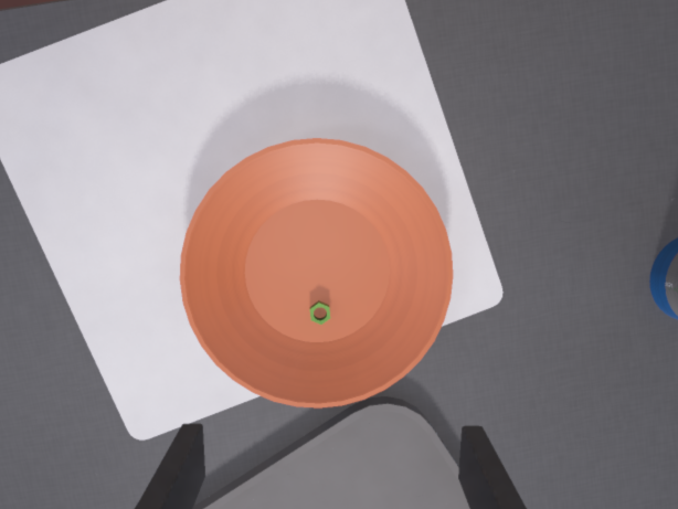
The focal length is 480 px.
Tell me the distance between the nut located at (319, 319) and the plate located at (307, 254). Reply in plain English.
Somewhere around 4.3 cm.
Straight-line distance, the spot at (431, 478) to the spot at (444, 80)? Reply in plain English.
Close to 27.1 cm.
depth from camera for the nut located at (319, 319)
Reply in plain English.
31.4 cm from the camera.
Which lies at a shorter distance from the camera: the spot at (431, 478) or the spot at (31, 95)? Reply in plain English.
The spot at (31, 95) is closer.
